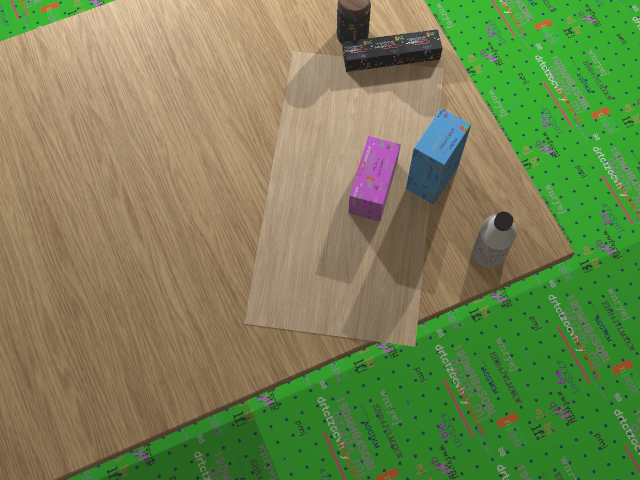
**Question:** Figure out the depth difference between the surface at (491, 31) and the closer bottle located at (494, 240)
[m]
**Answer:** Estimated 1.24 m.

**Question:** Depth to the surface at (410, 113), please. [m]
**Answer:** Roughly 1.72 m from the viewpoint.

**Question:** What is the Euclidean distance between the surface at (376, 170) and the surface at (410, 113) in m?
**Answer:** Looks like 0.19 m.

